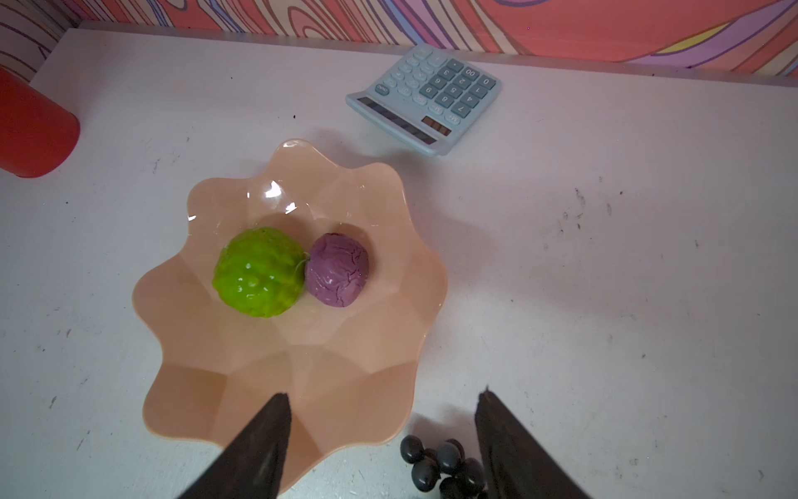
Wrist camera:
[INFO] the purple ball at (336, 269) grip opening: 4.9 cm
[INFO] the green ball at (259, 274) physical width: 6.9 cm
[INFO] the green ball at (259, 274) depth: 21.6 cm
